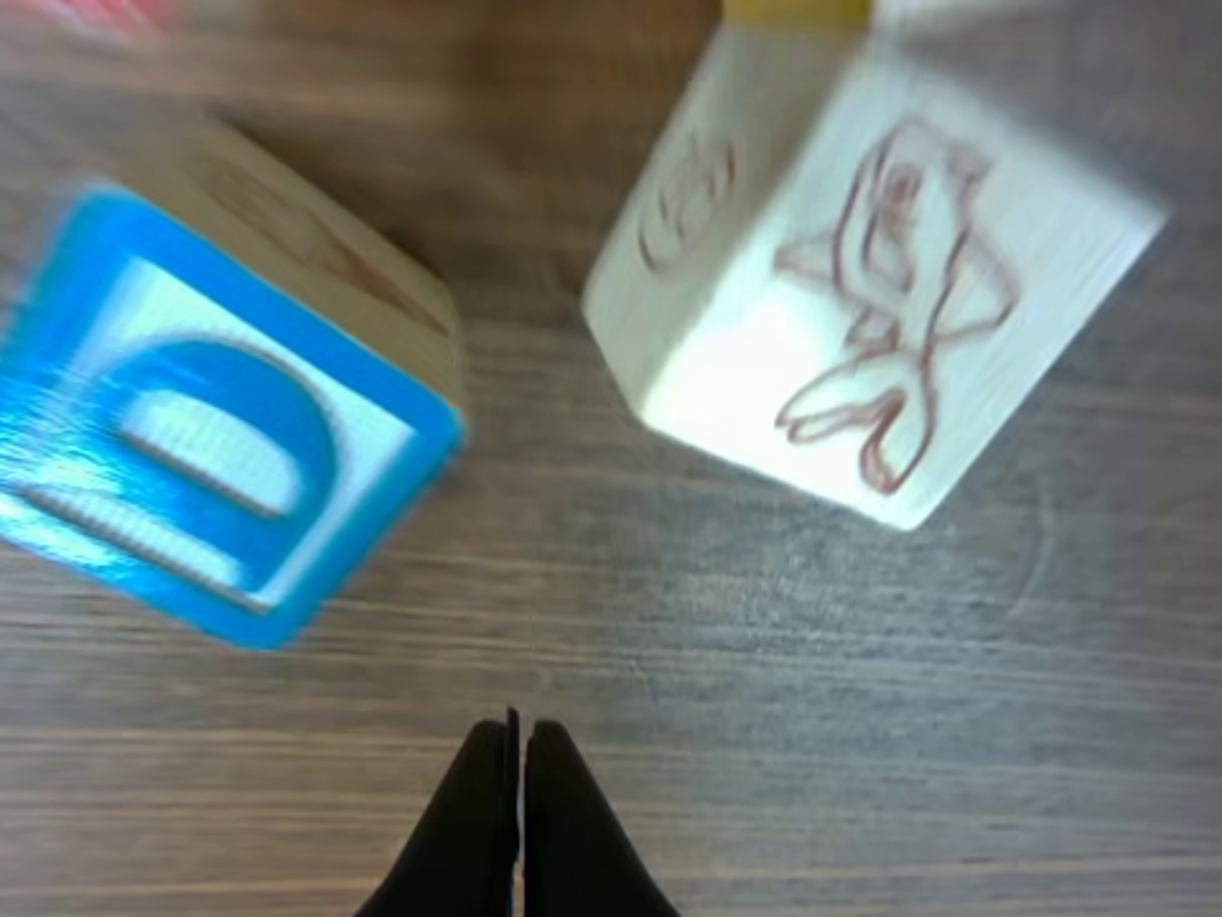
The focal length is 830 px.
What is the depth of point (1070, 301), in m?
0.06
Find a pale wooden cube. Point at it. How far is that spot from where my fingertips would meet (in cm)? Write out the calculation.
Where the fingertips would meet: pixel (519, 760), depth ~ 9.5 cm
Pale wooden cube: pixel (866, 258), depth ~ 5.9 cm
Forward = object depth - fingertip depth = 5.9 - 9.5 = -3.6 cm
Right of the fingertips ~ 2.5 cm
Down from the fingertips ~ -4.9 cm
Straight-line distance = sqrt(forward**2 + right**2 + down**2) = sqrt((-3.6)**2 + 2.5**2 + (-4.9)**2) = 6.6 cm
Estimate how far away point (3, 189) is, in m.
0.08
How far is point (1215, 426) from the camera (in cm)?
10.8
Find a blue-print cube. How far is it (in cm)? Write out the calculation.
Location: (210, 431)
Opposite edges: (29, 289), (421, 490)
Size in the image = sqrt((421 - 29)**2 + (490 - 289)**2) = 441 px
Actual size ~ 3.0 cm
Distance = focal length * actual size / size in the image = 830 * 3.0 / 441 = 5.6 cm
